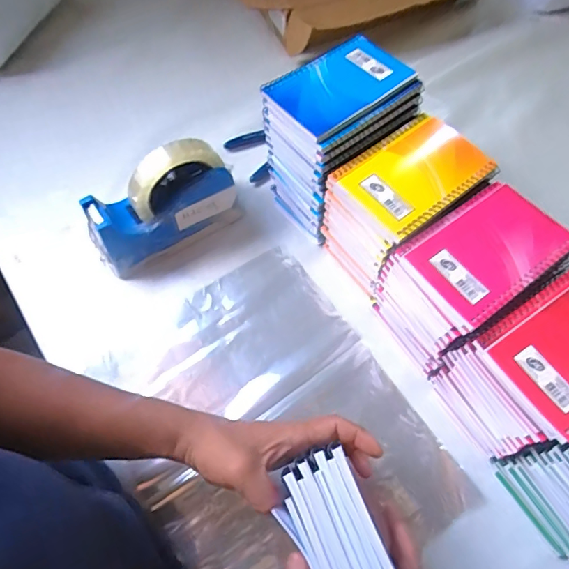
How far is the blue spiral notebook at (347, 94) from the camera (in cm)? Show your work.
Opposite edges: (285, 117), (384, 50)
True span ≈ 11.5 cm
Span in the image = √((384 - 285)² + (117 - 50)²) = 120 px
Focal length ≈ 470 px
Depth = focal length × true span / span in the image = 470 × 11.5 / 120 = 45.0 cm
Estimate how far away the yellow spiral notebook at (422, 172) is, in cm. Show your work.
Opposite edges: (353, 218), (464, 136)
True span ≈ 12.8 cm
Span in the image = √((464 - 353)² + (218 - 136)²) = 138 px
Depth = focal length × true span / span in the image = 470 × 12.8 / 138 = 43.6 cm
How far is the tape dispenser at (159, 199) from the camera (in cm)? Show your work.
Opposite edges: (91, 240), (227, 168)
True span ≈ 16.2 cm
Span in the image = √((227 - 91)² + (240 - 168)²) = 154 px
Depth = focal length × true span / span in the image = 470 × 16.2 / 154 = 49.4 cm
